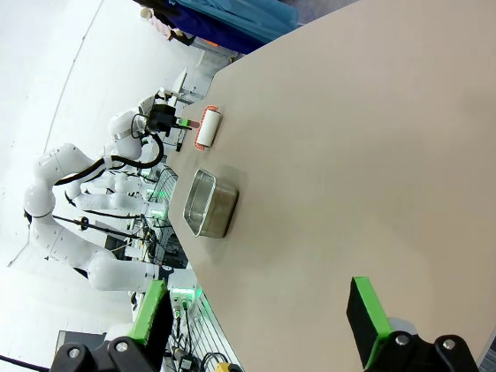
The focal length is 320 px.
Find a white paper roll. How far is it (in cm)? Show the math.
Position in the image: (210, 122)
Opposite edges: (202, 145), (214, 111)
Size in the image = √((214 − 202)² + (145 − 111)²) = 36 px
Real size ≈ 10.4 cm
Distance from the camera = focal length × real size / size in the image = 320 × 10.4 / 36 = 92.4 cm
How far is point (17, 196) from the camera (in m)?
3.900
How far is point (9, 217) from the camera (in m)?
3.859
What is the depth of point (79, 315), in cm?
361.4
